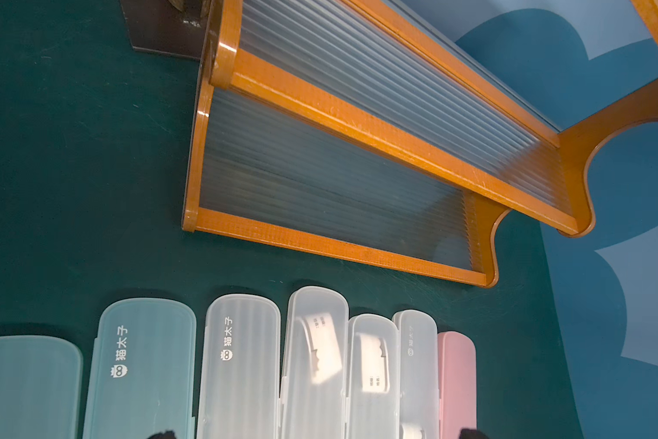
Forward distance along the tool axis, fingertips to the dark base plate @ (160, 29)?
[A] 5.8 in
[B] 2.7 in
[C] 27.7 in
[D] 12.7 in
[D] 12.7 in
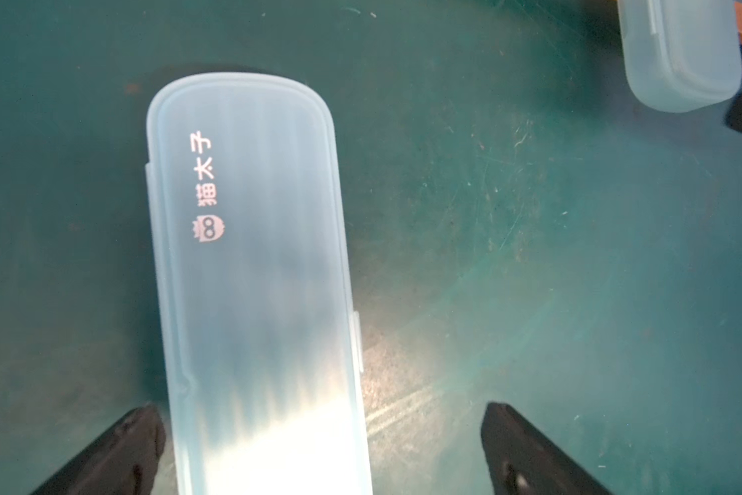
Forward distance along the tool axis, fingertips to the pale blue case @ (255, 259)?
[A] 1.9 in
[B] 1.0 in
[A] 1.9 in
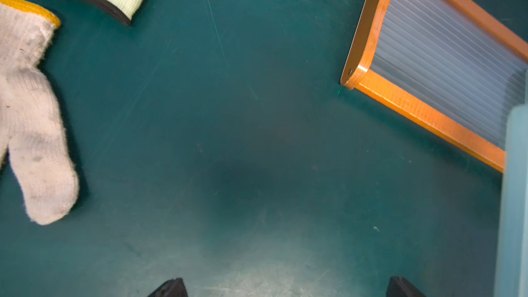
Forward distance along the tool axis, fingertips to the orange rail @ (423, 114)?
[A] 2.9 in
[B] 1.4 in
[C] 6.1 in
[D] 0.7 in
[C] 6.1 in
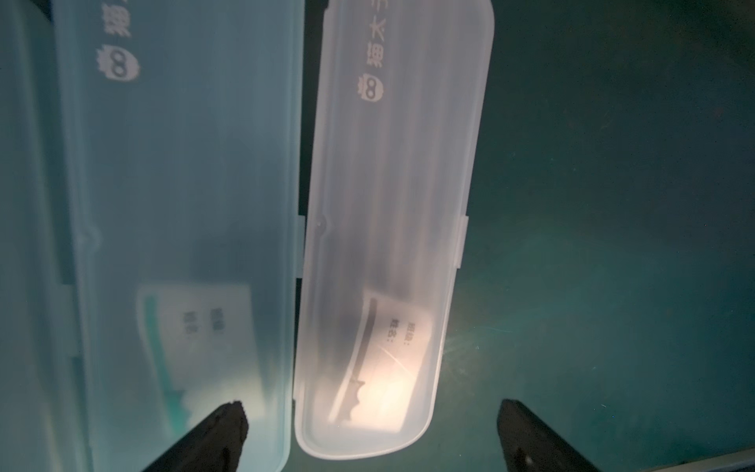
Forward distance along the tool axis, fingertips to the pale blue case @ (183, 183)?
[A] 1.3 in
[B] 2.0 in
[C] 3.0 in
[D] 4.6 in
[A] 1.3 in
